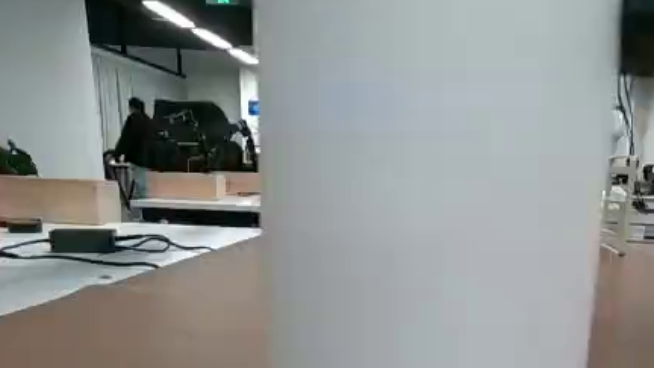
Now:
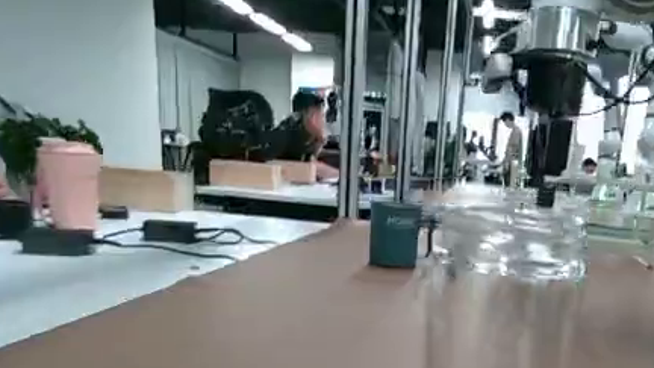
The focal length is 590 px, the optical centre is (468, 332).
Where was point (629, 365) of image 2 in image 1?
[611, 355]
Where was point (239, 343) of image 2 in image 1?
[132, 355]
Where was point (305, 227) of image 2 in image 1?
[247, 233]
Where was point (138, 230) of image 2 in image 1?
[44, 241]
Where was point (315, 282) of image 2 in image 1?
[245, 285]
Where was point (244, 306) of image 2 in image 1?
[151, 314]
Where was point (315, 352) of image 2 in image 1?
[228, 360]
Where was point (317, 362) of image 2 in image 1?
out of view
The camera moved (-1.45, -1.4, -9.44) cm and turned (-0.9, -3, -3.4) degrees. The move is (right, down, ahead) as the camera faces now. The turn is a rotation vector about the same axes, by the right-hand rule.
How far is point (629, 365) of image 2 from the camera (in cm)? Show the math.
In image 1: (611, 355)
Lens distortion: small
With the camera's turn undone = (611, 355) rotated by (0.9, 3, 3.4) degrees = (643, 355)
Disparity in x = 643 - 629 = 14 px
Pixels from centre = 643 - 468 = 175 px
Depth = (focal length * move right - pixels from centre * move ahead) / disparity = (590 * (-1.45) - 175 * (-9.44)) / 14 = (-855.5 - (-1652)) / 14 = 796.5 / 14 = 56.9 cm
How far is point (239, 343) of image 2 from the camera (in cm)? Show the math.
In image 1: (132, 355)
Lens distortion: small
With the camera's turn undone = (132, 355) rotated by (0.9, 3, 3.4) degrees = (171, 327)
Disparity in x = 171 - 239 = -68 px
Pixels from centre = 171 - 468 = -297 px
Depth = (focal length * move right - pixels from centre * move ahead) / disparity = (590 * (-1.45) - (-297) * (-9.44)) / (-68) = (-855.5 - 2803.68) / (-68) = -3659.18 / (-68) = 53.8 cm
